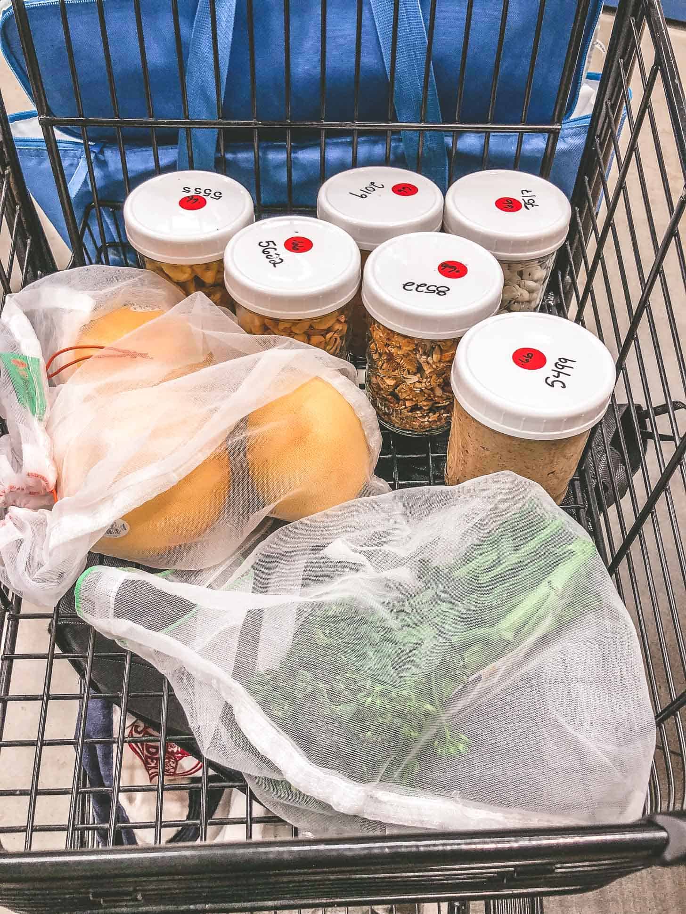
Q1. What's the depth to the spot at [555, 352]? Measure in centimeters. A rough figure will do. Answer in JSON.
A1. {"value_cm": 79}

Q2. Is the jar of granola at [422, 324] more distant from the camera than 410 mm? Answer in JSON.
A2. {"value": true}

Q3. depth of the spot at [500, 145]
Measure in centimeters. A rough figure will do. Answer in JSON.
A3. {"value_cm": 97}

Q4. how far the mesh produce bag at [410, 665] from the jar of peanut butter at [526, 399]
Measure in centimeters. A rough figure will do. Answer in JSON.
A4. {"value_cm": 17}

